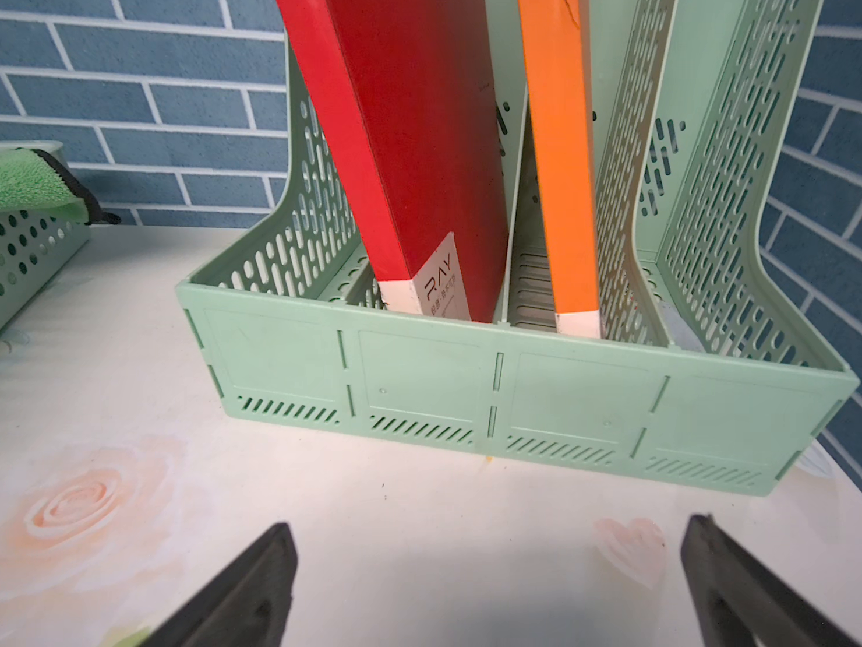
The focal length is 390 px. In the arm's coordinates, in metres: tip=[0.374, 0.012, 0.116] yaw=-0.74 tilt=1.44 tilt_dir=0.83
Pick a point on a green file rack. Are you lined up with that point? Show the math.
Green file rack: pixel (519, 395)
Spot straight below the gripper: below the image
Gap right in the image ≈ 0.026 m
Gap up in the image ≈ 0.098 m
Image right, in the arm's axes = (cos(yaw), sin(yaw)) = (cos(-0.74), sin(-0.74)) = (0.738, -0.674)
Image up, in the arm's axes = (-sin(yaw), cos(yaw)) = (0.674, 0.738)
Move = gap right · image right + gap up · image up = 0.026 · (0.738, -0.674) + 0.098 · (0.674, 0.738) = (0.085, 0.055) m
New position = tip + move = (0.374, 0.012) + (0.085, 0.055) = (0.459, 0.067) m
Distance to move = √(0.085² + 0.055²) = 0.101 m
Lined up (within 0.02 m)? 0.101 ≥ 0.02, so no
